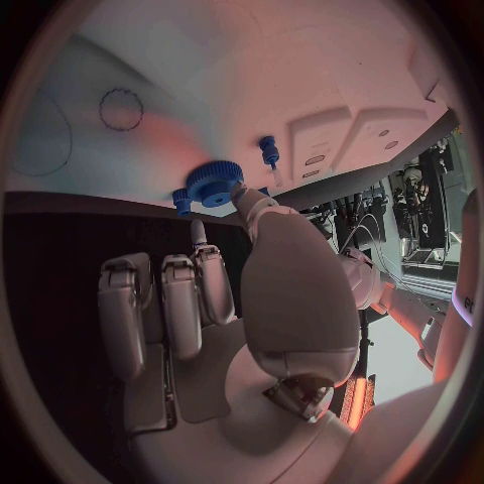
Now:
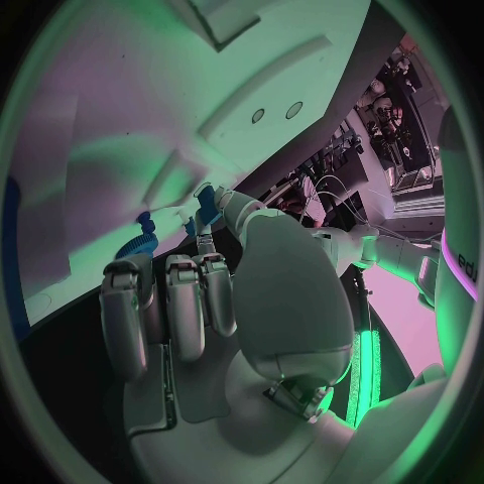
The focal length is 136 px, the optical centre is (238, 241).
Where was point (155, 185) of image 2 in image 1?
[316, 114]
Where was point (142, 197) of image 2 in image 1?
[298, 113]
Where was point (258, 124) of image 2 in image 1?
[378, 137]
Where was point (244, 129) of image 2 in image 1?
[373, 134]
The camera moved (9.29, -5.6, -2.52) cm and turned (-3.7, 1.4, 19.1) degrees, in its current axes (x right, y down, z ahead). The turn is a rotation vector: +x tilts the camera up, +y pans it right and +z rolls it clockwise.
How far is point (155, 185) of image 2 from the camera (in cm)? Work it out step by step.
In image 1: (316, 114)
Lens distortion: too large to triangulate
Depth ≈ 9.3 cm
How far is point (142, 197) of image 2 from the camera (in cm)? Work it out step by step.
In image 1: (298, 113)
Lens distortion: too large to triangulate
Depth ≈ 9.4 cm
